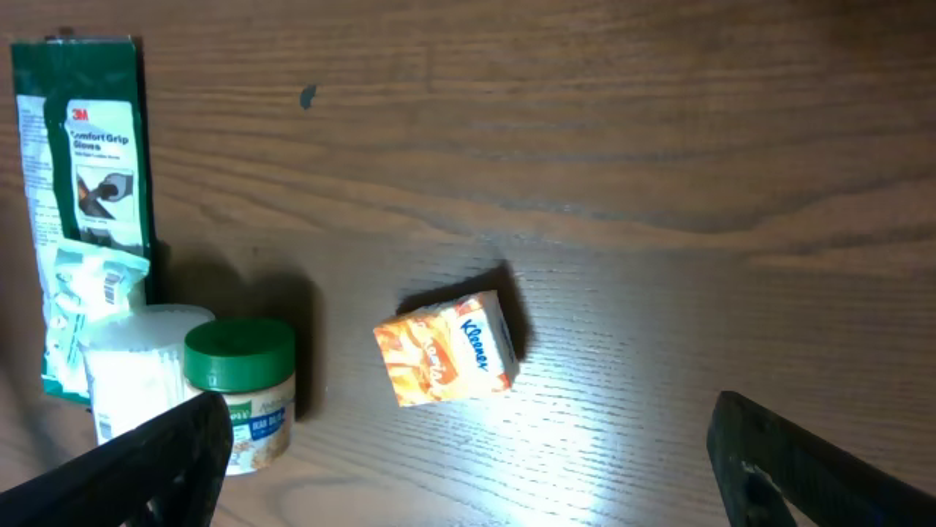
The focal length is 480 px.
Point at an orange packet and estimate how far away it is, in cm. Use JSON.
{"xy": [446, 349], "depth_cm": 25.8}
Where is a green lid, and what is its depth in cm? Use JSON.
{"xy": [239, 359], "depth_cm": 27.7}
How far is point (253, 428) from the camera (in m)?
0.288
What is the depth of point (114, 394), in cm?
29.8
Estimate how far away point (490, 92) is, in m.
0.254
